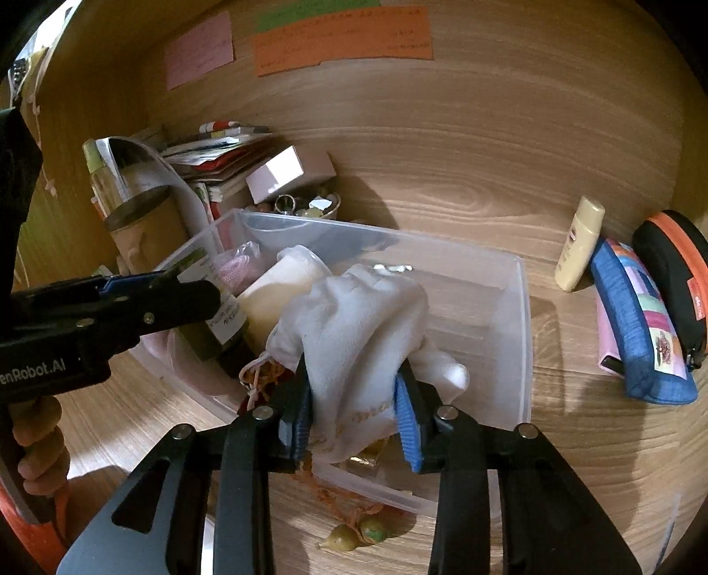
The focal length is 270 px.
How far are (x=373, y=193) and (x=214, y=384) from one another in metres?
0.259

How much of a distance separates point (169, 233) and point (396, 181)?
25.9 cm

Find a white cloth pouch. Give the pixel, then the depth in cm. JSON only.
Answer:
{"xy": [358, 326], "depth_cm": 10.0}

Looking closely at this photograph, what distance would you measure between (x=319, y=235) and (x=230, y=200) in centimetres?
12.6

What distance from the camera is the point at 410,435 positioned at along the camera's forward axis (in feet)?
0.239

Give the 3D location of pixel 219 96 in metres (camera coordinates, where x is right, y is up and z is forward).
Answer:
(-0.179, 0.269, 0.268)

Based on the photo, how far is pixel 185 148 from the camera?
24.5cm

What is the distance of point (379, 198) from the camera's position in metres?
0.307

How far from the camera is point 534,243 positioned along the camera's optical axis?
26.3 centimetres

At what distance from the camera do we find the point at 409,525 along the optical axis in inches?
4.33

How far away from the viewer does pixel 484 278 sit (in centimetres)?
18.1

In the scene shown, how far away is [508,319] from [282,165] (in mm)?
238

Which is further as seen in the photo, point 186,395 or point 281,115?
point 281,115

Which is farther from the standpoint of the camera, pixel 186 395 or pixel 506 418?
pixel 186 395

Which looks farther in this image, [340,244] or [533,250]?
[533,250]

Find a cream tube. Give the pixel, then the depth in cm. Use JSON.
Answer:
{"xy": [579, 243], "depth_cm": 19.4}

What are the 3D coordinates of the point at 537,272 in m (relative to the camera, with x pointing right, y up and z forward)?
(0.212, 0.025, 0.257)

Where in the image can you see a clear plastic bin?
(522, 310)

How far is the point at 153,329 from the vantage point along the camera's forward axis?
0.089 metres

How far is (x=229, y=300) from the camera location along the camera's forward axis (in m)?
0.132
